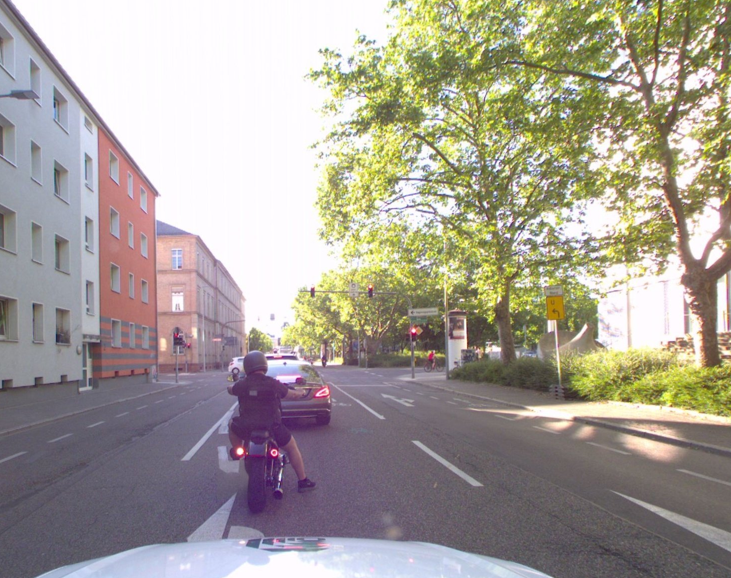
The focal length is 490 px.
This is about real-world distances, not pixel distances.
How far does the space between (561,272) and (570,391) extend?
8696 mm

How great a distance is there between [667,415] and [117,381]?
2192cm

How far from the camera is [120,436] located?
348 inches

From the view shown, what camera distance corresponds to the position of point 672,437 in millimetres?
9466

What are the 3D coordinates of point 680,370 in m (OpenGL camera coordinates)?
(7.30, -2.04, -12.96)

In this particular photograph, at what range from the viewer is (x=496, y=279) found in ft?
70.7

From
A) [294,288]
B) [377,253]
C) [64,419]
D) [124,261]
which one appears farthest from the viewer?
[294,288]

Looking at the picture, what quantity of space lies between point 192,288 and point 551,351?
3670cm

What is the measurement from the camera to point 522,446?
829cm

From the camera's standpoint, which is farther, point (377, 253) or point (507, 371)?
point (377, 253)

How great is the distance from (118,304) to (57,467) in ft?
61.2

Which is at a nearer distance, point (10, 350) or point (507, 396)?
point (10, 350)

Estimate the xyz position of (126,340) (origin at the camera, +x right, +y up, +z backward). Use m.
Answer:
(-12.68, -2.61, -23.77)

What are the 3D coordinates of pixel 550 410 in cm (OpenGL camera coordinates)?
(463, -317, -1334)

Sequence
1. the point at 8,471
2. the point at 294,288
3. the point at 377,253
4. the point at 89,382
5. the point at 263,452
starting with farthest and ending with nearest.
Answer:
the point at 294,288 → the point at 377,253 → the point at 89,382 → the point at 8,471 → the point at 263,452

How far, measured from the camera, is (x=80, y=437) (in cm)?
869

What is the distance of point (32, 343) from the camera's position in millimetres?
14381

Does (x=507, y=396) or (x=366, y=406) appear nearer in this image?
(x=366, y=406)

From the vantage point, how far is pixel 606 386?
14.5 m

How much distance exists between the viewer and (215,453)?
7207 mm

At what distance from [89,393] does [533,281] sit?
19.8 metres

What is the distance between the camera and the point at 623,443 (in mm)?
8987

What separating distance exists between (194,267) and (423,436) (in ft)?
140
